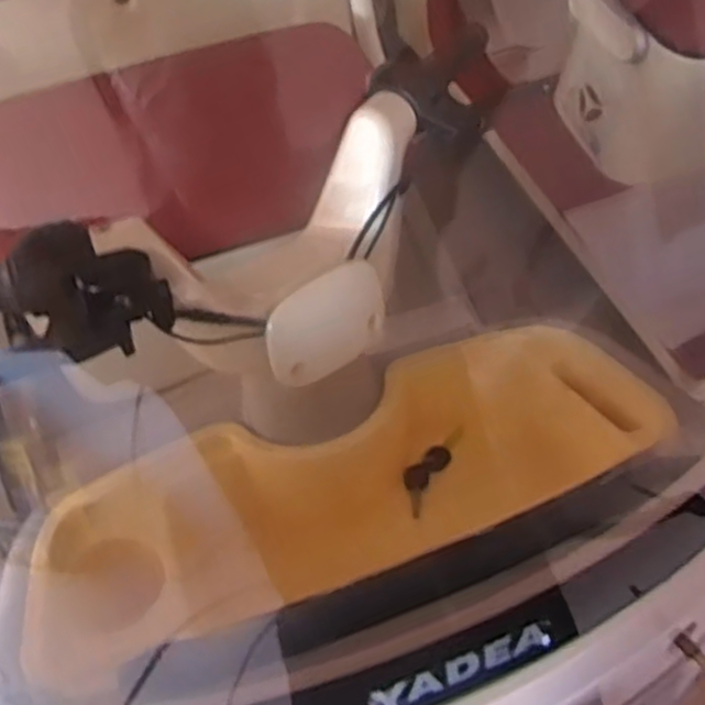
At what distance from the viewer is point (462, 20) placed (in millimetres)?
1953

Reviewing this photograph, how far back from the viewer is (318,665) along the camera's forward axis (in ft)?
2.193

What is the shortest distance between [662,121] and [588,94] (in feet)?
0.723

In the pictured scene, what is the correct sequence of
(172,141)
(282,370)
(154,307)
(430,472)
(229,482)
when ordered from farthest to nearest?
(430,472), (229,482), (282,370), (154,307), (172,141)

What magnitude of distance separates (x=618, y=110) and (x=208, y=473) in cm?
120.7

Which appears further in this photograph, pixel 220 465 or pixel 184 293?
pixel 220 465

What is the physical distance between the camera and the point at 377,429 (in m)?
0.817

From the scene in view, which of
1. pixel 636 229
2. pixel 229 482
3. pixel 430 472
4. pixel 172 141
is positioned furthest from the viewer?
pixel 636 229

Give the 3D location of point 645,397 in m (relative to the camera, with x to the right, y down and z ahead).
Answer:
(0.271, 0.041, 0.732)

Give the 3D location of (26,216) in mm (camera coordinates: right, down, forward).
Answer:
(-498, -208, 1169)

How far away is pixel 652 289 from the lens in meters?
1.514

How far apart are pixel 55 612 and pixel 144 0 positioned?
1.254 metres

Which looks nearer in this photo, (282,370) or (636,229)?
(282,370)

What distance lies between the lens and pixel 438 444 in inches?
33.30

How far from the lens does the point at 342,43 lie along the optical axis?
4.113ft

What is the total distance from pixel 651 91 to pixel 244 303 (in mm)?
1109

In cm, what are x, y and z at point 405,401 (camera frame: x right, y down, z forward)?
(5.6, 5.2, 83.6)

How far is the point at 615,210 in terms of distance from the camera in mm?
1560

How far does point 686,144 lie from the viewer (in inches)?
55.17

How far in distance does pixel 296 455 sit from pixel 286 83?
0.726 metres

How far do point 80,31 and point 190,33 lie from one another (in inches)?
8.92

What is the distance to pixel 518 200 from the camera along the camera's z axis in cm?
170.9
